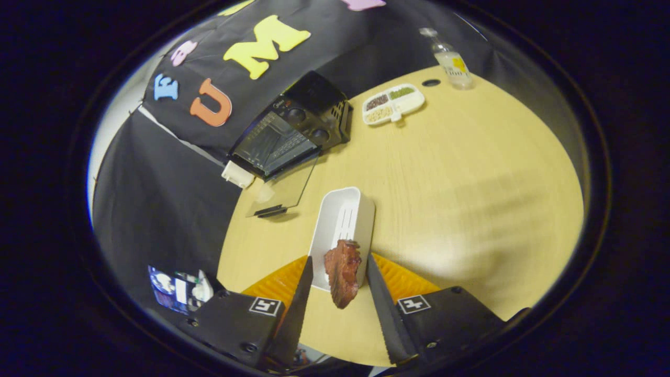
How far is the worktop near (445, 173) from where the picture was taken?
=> 20.6 cm
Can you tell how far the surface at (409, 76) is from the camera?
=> 41.6 cm
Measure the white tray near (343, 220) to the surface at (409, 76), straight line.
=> 58.7 cm
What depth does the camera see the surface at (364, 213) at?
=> 21.5 cm
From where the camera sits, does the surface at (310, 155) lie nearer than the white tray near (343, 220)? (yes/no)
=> No
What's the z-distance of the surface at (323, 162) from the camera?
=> 42.5 cm
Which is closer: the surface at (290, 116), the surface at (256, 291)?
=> The surface at (256, 291)
